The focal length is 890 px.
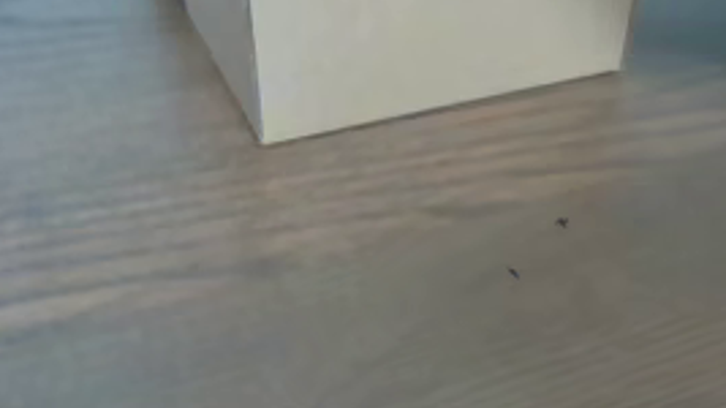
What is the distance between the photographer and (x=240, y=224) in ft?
1.18

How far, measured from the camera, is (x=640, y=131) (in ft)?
1.34

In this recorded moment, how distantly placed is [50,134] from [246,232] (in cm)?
11.2

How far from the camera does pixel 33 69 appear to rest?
17.76 inches

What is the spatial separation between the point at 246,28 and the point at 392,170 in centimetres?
8.3

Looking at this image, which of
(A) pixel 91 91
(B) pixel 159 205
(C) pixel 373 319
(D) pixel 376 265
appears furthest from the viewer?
(A) pixel 91 91

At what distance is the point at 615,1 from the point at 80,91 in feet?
0.84

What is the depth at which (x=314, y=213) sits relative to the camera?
36.4 centimetres

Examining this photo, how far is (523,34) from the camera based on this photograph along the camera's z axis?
413 millimetres

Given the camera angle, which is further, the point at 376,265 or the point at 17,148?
the point at 17,148

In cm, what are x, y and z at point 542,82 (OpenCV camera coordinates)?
(9.0, -6.0, 43.7)

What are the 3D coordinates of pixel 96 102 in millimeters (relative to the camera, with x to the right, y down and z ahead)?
(-121, -46, 430)

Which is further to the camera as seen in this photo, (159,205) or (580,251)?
(159,205)

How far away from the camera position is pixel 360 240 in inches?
13.79

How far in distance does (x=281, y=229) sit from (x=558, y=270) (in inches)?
4.35

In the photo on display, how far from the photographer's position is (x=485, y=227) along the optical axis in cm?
35.7

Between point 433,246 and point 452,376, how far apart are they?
6.8 cm

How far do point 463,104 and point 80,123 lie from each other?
0.573ft

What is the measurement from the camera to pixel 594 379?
293mm

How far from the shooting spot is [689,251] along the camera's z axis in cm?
34.4

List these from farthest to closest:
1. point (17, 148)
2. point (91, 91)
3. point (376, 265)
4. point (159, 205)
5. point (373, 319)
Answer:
point (91, 91) → point (17, 148) → point (159, 205) → point (376, 265) → point (373, 319)

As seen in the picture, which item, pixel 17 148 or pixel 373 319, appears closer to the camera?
pixel 373 319

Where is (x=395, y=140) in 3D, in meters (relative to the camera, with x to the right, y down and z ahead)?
(0.016, -0.028, 0.404)
